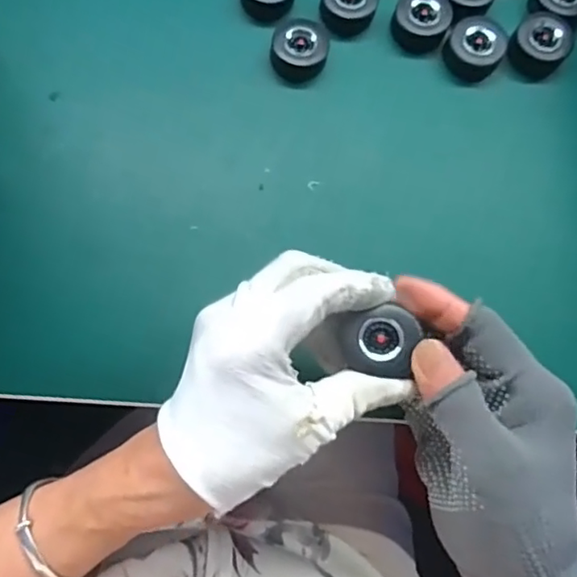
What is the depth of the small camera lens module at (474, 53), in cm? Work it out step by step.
Edge pixels: (475, 17), (474, 83)
Real size ≈ 4.5 cm
Size in pixels = √((475 − 474)² + (83 − 17)²) = 66 px
Focal length ≈ 590 px
Depth = focal length × real size ÷ size in pixels = 590 × 4.5 ÷ 66 = 40.2 cm
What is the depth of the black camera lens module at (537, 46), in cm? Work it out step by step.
Edge pixels: (559, 18), (521, 74)
Real size ≈ 4.6 cm
Size in pixels = √((559 − 521)² + (74 − 18)²) = 68 px
Depth = focal length × real size ÷ size in pixels = 590 × 4.6 ÷ 68 = 39.9 cm
